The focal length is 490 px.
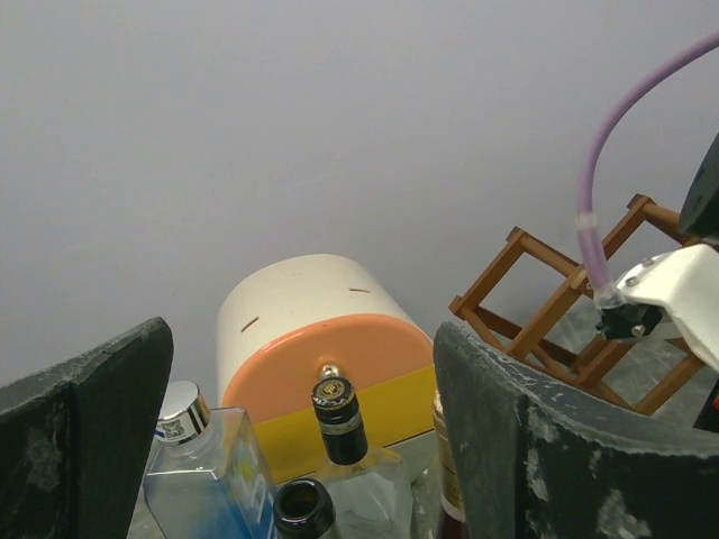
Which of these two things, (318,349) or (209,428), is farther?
(318,349)

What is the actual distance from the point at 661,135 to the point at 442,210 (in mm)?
333

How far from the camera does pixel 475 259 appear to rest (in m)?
0.71

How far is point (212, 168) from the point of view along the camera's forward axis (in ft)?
1.87

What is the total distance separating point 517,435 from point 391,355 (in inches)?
14.47

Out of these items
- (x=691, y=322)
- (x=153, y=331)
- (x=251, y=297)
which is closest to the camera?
(x=153, y=331)

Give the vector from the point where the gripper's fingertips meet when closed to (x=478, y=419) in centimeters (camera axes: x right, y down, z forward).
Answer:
(4.4, 1.5, -3.8)

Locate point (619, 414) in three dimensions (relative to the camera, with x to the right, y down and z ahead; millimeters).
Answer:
(43, 24, 84)

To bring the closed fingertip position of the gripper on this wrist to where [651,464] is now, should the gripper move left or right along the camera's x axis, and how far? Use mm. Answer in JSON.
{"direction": "right", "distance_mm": 50}

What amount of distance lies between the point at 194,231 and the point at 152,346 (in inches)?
19.58

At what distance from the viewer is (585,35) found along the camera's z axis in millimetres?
627

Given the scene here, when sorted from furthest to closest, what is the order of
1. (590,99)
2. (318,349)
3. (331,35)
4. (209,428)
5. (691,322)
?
1. (590,99)
2. (331,35)
3. (318,349)
4. (209,428)
5. (691,322)

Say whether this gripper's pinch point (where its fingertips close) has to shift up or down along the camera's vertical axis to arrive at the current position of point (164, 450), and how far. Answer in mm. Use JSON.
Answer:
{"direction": "down", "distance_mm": 88}

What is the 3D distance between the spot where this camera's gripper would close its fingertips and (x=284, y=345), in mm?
280

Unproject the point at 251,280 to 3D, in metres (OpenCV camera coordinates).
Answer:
(-0.125, 0.012, 0.550)

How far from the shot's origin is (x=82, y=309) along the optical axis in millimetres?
594

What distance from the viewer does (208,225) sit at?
0.59 meters

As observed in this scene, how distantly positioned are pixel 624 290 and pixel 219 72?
0.47 meters

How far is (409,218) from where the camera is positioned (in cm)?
66.2

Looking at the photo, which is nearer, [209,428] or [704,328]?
[704,328]

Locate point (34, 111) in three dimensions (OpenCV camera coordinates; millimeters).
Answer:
(-354, -172, 497)

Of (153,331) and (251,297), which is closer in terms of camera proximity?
(153,331)

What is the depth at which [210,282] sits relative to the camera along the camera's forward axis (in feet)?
2.05

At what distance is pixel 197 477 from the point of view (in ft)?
0.88

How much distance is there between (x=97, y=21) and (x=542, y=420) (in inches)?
22.74

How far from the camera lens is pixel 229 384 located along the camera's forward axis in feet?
1.39

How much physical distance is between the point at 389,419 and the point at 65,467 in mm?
421
